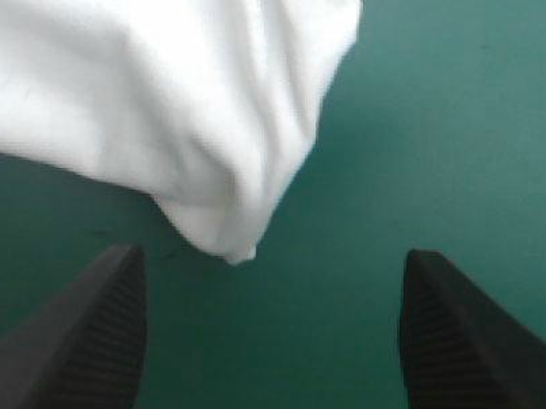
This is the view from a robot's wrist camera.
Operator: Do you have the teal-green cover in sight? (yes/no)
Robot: Yes
